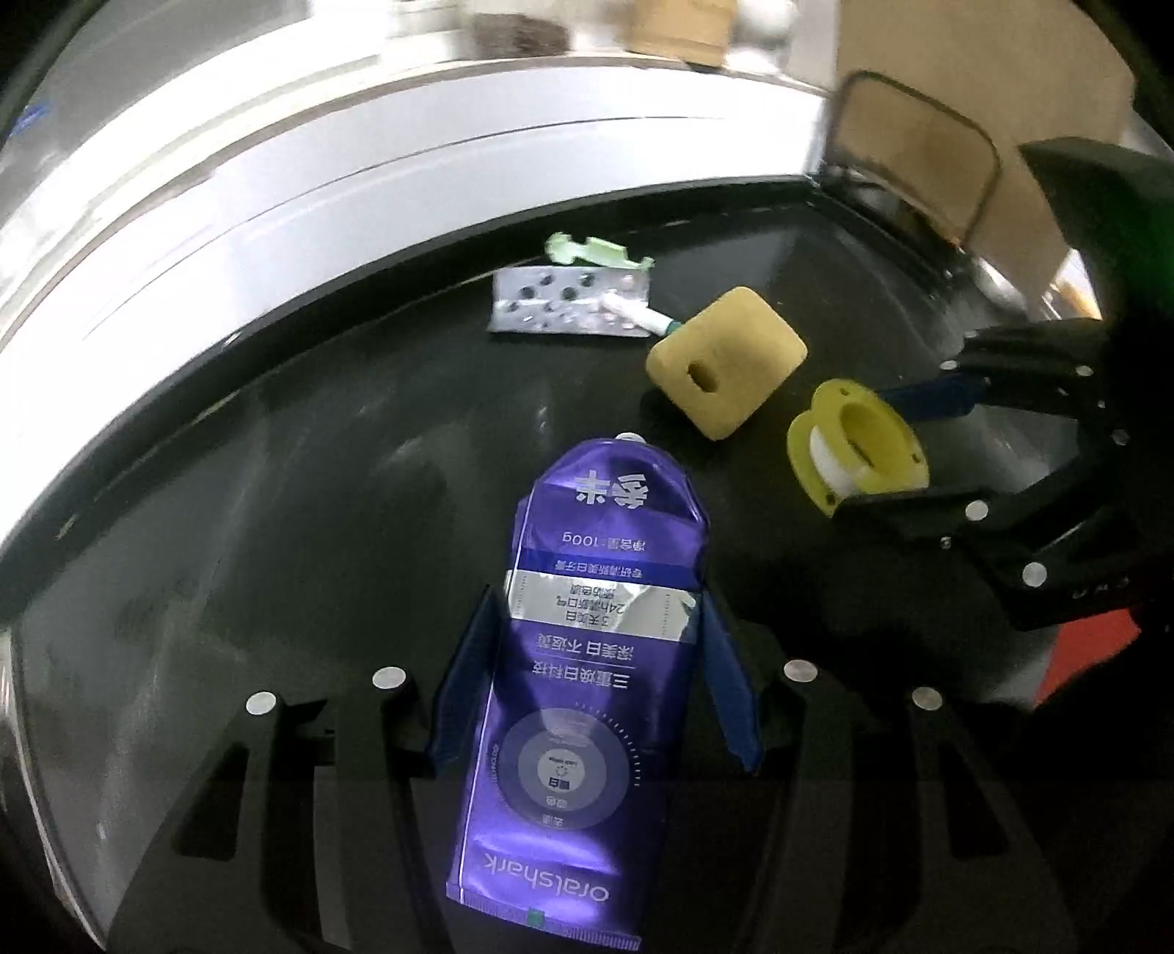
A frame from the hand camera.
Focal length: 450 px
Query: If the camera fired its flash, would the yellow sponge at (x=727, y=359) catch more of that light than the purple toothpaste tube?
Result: No
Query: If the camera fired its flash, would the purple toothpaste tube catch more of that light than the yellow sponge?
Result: Yes
